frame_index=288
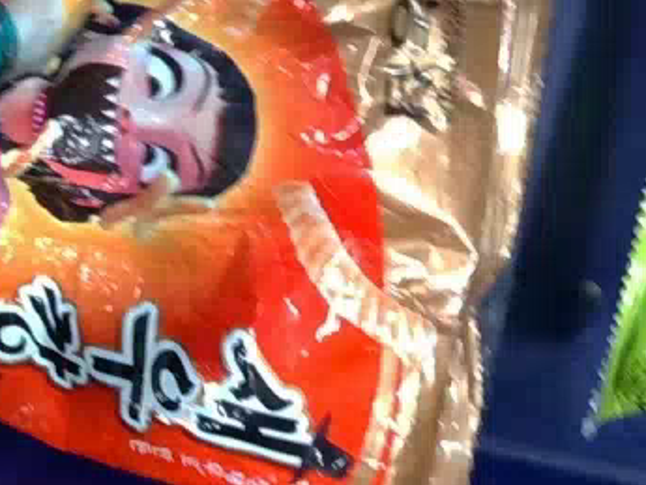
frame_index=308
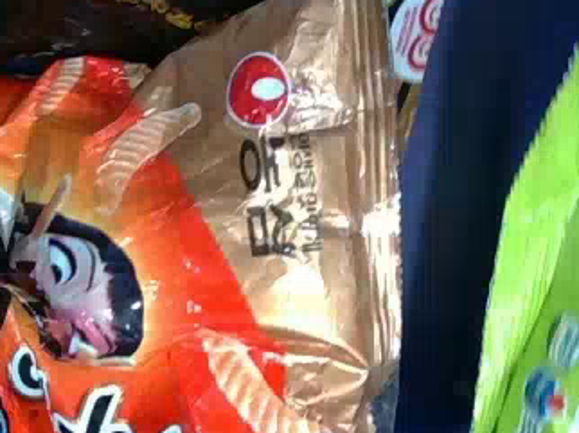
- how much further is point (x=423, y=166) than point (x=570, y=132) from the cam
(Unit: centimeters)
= 4.8
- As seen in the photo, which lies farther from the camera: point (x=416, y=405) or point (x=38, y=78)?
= point (x=416, y=405)
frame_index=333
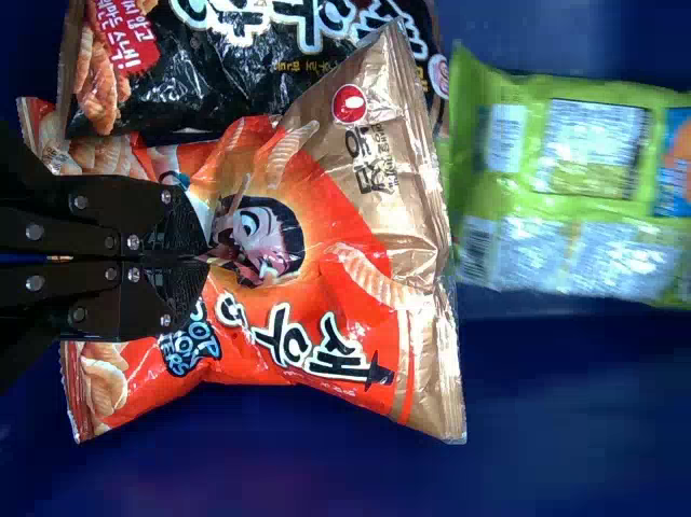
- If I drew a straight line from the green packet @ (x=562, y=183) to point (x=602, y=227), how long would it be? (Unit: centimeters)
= 4.4
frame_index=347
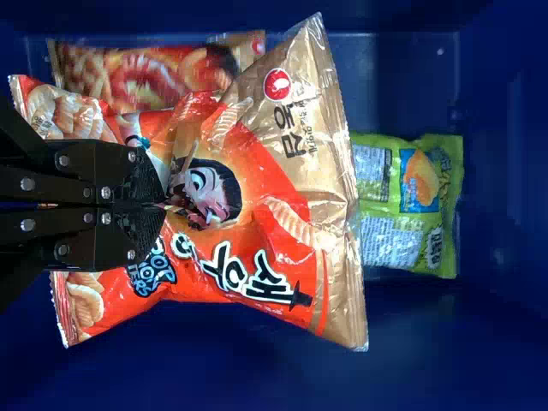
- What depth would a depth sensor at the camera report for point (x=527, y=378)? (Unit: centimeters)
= 23.8
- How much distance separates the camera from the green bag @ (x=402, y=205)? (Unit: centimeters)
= 35.7
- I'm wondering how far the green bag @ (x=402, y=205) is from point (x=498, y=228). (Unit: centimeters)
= 10.9
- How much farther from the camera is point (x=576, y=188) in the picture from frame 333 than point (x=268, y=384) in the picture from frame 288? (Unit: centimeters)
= 9.2
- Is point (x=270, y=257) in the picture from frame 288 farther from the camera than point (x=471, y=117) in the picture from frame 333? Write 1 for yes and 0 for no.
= 0
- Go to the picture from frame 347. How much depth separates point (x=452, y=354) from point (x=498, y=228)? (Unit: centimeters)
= 9.4
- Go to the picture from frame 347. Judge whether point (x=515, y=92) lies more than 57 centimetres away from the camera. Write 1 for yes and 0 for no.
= 0
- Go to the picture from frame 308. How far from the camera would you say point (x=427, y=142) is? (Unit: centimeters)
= 21.7
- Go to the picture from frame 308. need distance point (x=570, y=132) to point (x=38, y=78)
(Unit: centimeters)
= 13.3
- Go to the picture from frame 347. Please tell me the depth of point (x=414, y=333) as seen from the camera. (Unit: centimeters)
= 29.6
